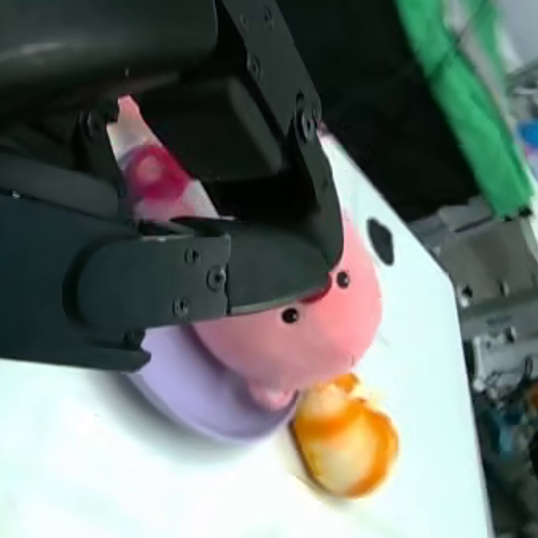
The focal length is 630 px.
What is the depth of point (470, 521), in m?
0.636
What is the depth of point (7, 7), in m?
0.063
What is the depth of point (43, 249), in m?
0.092
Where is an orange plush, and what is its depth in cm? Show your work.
Location: (349, 443)
Edges: (306, 467), (379, 410)
Apparent size = √((379 − 306)² + (467 − 410)²) = 93 px
Real size ≈ 7.0 cm
Distance = focal length × real size / apparent size = 630 × 7.0 / 93 = 47.4 cm
